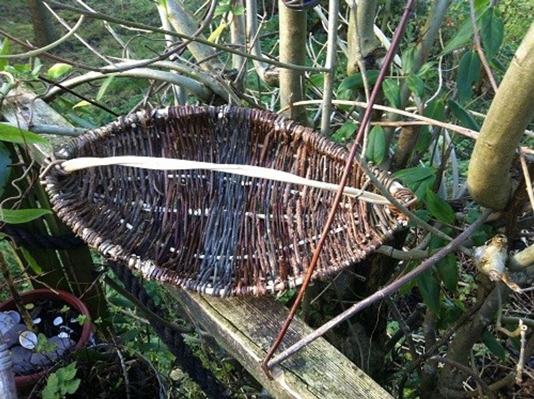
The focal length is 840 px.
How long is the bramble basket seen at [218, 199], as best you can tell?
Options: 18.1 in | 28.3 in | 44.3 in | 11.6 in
18.1 in
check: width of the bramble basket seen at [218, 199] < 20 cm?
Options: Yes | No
No
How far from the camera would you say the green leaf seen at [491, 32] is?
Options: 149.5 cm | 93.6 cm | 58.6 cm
93.6 cm
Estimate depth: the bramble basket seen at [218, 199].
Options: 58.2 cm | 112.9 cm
112.9 cm
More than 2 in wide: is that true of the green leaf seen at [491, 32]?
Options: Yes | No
No
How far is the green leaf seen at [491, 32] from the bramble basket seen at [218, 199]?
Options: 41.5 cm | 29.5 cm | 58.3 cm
41.5 cm
